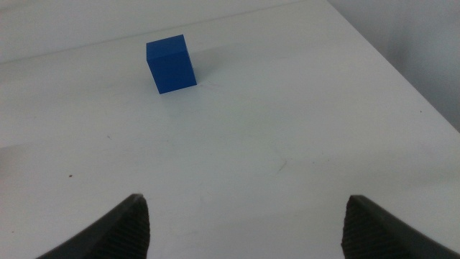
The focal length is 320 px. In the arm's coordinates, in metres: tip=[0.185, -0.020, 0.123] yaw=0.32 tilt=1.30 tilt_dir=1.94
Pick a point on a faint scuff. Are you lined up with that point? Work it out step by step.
Faint scuff: at (283, 165)
Where the gripper would land, going straight down: below the picture
Error right in the picture ≈ 0.025 m
Error up in the picture ≈ 0.145 m
Picture right, in the arm's axes = (cos(yaw), sin(yaw)) = (cos(0.32), sin(0.32)) = (0.949, 0.315)
Picture up, in the arm's axes = (-sin(yaw), cos(yaw)) = (-0.315, 0.949)
Move = error right × picture right + error up × picture up = 0.025 × (0.949, 0.315) + 0.145 × (-0.315, 0.949) = (-0.022, 0.145) m
Goal = tip + move = (0.185, -0.020) + (-0.022, 0.145) = (0.163, 0.125) m
Distance to move = √((-0.022)² + 0.145²) = 0.147 m
Lined up (within 0.02 m)? 0.147 ≥ 0.02, so no
